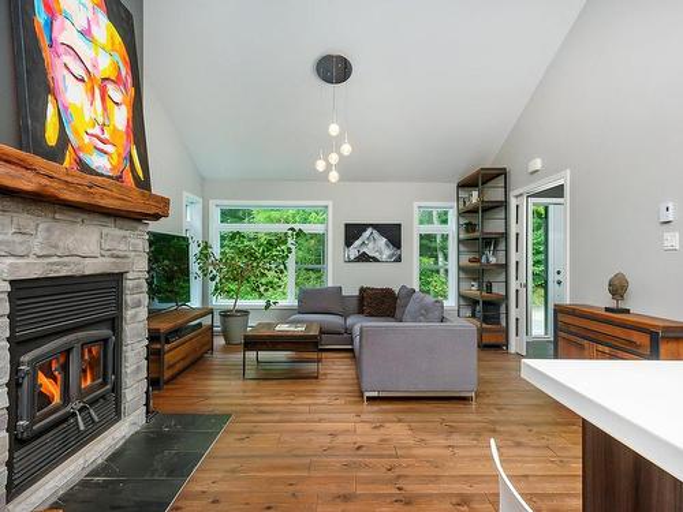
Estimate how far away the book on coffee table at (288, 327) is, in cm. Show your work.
Edge pixels: (274, 327), (306, 327)
Real size ~ 33.5 cm
Size in pixels = 306 - 274 = 32 px
Focal length ~ 410 px
Distance = focal length * real size / size in pixels = 410 * 33.5 / 32 = 429.2 cm
